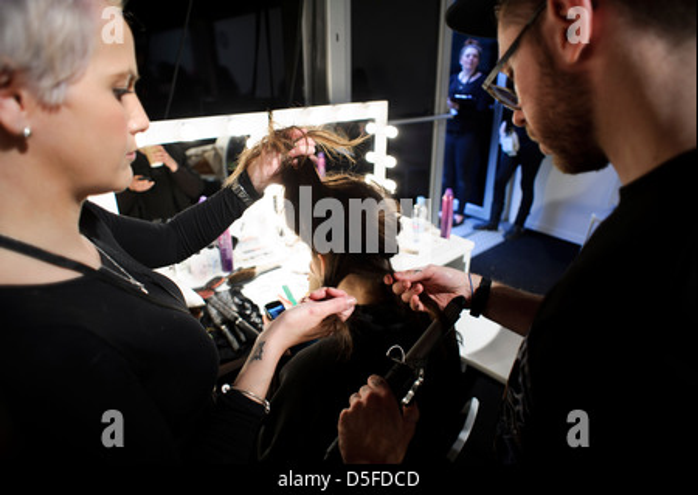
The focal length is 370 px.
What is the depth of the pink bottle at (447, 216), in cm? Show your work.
Endpoints: (448, 188), (445, 238)
Actual size ≈ 28.2 cm
Size in pixels = √((448 − 445)² + (238 − 188)²) = 50 px
Depth = focal length × actual size / size in pixels = 370 × 28.2 / 50 = 208.7 cm
